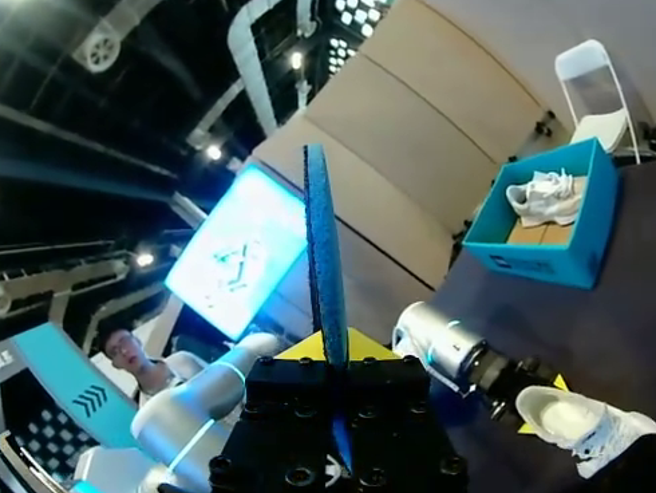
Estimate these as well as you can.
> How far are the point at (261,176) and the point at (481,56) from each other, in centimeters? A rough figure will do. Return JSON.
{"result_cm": 229}
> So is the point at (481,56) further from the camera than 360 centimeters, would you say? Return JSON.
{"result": false}
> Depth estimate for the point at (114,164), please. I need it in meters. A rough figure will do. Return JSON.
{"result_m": 3.83}
